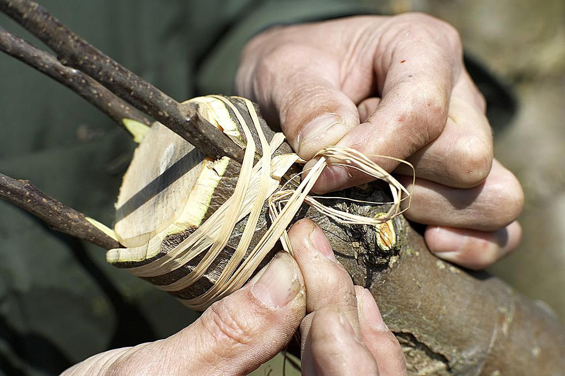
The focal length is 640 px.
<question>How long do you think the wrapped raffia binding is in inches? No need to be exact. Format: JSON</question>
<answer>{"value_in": 5}</answer>
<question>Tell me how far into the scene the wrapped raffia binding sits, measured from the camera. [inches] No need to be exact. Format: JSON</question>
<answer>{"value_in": 11}</answer>
